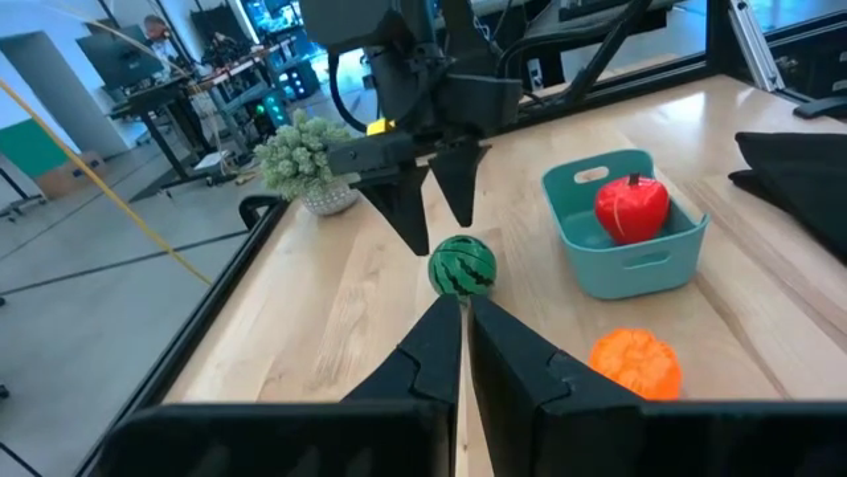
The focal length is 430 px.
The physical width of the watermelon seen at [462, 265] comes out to 5.8 cm.
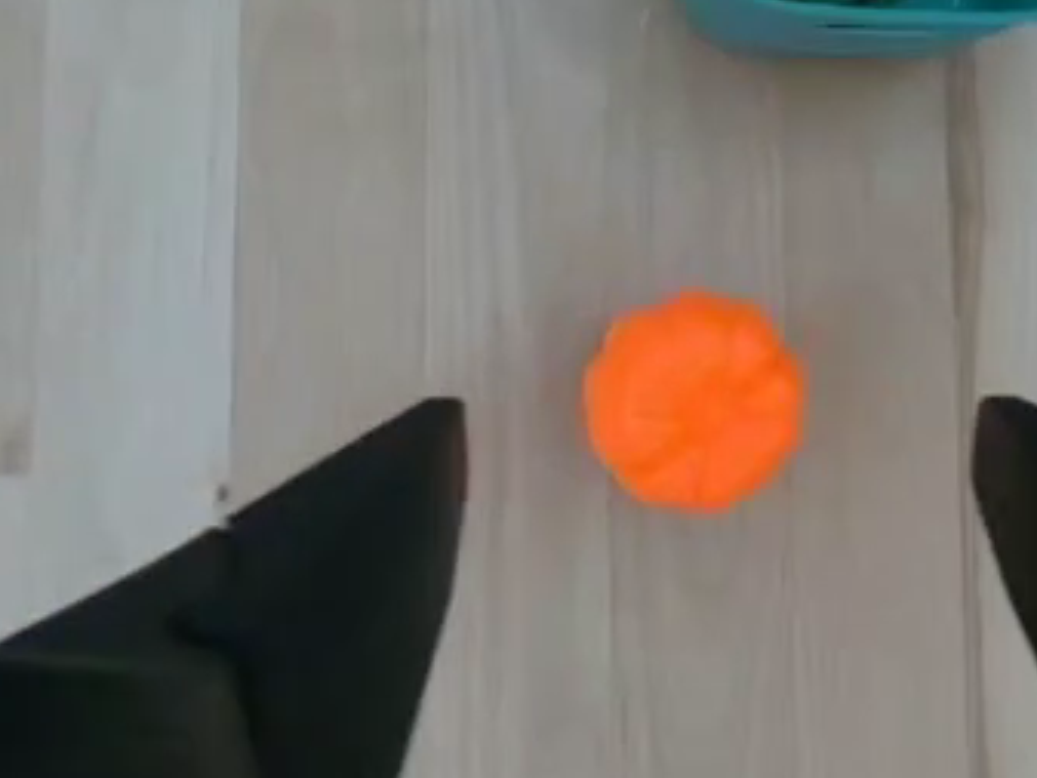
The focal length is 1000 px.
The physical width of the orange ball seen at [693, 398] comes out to 5.0 cm.
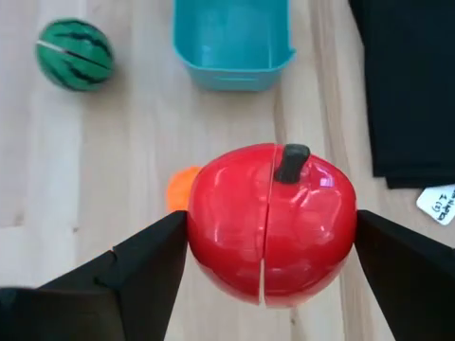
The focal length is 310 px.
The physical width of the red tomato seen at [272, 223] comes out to 5.4 cm.
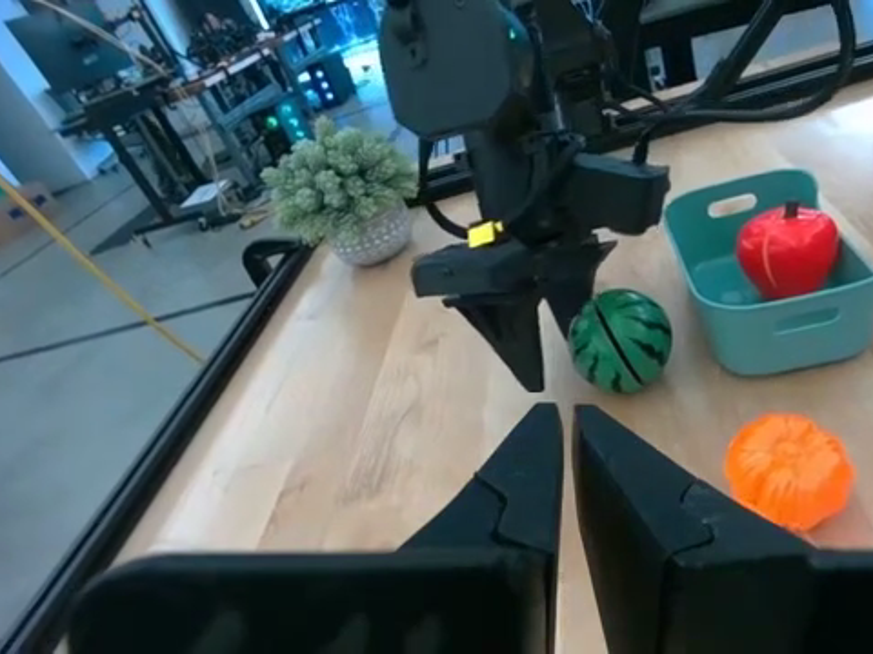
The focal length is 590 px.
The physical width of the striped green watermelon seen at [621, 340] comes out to 6.1 cm.
